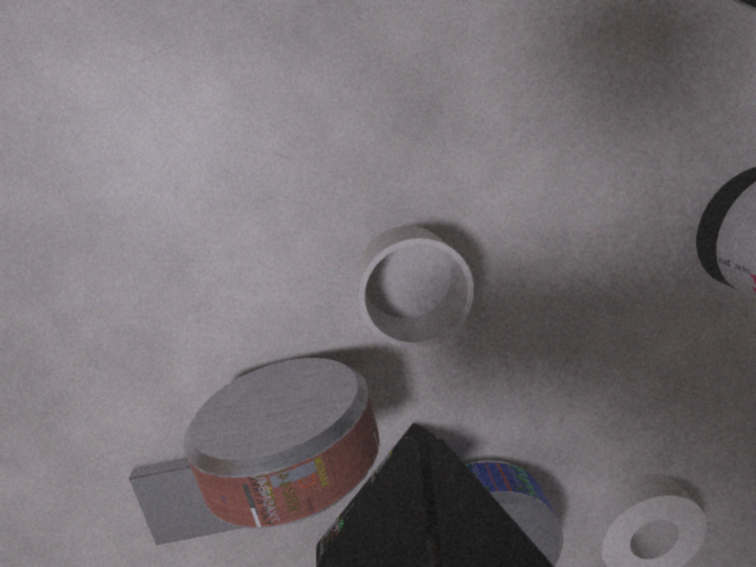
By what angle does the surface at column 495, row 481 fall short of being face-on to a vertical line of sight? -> 90 deg
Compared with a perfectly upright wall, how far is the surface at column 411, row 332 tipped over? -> 3 deg
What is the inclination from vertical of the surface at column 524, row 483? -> 1 deg
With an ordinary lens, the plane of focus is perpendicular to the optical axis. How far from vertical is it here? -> 70 deg
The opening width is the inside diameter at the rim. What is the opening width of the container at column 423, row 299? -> 4.8 centimeters
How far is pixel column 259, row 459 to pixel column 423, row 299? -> 11.3 centimeters
